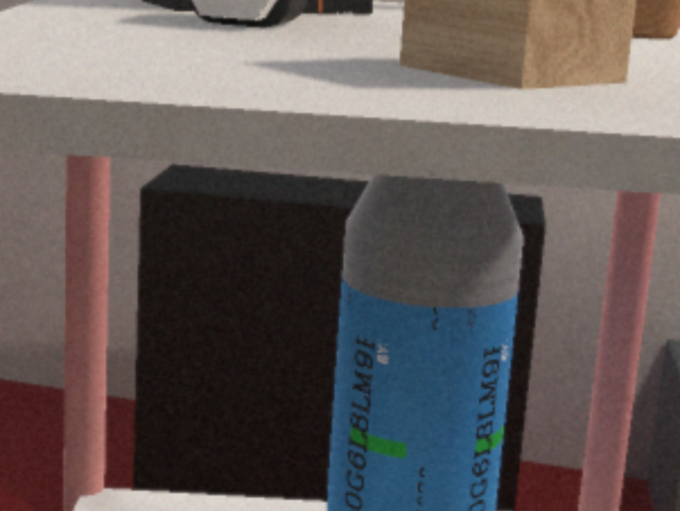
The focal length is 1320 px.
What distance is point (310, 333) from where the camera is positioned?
8.012 ft

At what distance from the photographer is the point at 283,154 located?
9.23 inches

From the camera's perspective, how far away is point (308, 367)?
245.9 centimetres

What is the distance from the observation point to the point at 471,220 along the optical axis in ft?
1.437

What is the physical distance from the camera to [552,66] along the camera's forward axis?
286mm

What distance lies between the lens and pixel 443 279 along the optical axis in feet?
1.433

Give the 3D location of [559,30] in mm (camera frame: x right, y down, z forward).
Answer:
(47, -48, 285)

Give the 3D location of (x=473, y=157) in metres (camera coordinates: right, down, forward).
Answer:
(0.024, -0.017, 0.234)

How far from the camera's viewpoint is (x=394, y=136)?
0.766 ft

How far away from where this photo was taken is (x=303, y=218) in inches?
94.02

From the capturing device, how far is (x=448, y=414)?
0.450 metres
